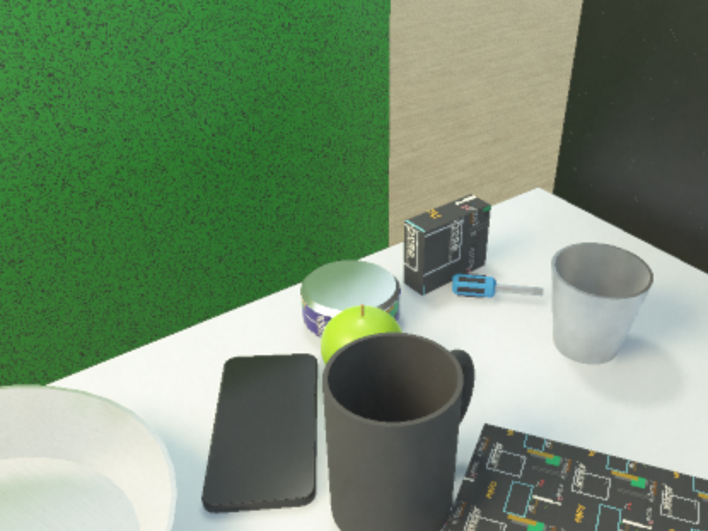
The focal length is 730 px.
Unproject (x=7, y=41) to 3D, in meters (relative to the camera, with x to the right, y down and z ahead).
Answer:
(-0.317, -0.206, 0.764)

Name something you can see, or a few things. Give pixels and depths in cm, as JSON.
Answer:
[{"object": "cup", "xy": [591, 316], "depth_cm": 55.1}, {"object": "box", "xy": [446, 243], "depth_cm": 66.1}, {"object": "screwdriver", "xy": [487, 287], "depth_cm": 65.7}, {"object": "phone", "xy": [263, 436], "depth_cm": 52.3}]

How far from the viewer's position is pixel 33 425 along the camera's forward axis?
0.52 meters

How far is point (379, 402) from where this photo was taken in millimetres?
480

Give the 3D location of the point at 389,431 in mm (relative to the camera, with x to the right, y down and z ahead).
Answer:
(20, 89, 387)

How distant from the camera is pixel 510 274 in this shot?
27.68 inches

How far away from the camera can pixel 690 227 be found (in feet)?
2.45

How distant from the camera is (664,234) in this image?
777 millimetres

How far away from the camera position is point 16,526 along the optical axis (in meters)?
0.47

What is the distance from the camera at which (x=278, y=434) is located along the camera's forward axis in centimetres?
52.4

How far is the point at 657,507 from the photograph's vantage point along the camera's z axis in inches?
17.55

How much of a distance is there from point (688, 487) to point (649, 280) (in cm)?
17.0
